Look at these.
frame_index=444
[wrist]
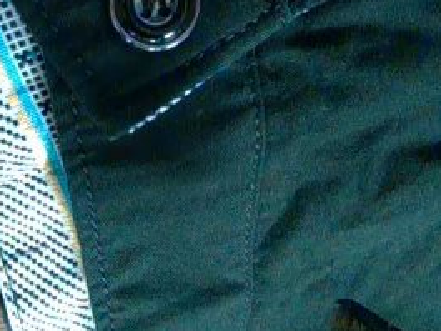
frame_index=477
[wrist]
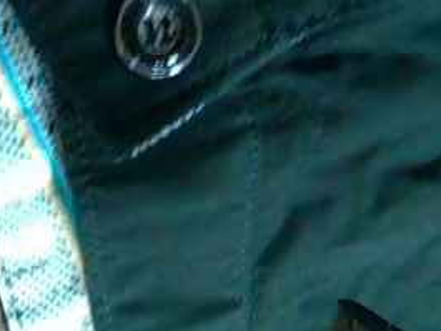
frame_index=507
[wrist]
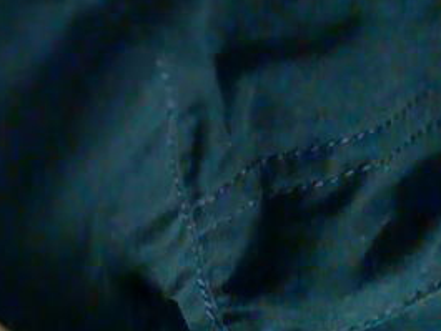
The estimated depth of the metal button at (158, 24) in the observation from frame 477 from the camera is 3.9 inches.
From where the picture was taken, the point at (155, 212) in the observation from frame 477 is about 4.6 inches away.
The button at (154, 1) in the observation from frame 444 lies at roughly 4.0 inches from the camera.
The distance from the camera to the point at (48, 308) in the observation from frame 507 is 3.6 inches.
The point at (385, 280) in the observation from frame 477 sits 6.5 inches from the camera.
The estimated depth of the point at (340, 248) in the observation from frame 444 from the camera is 6.2 inches.
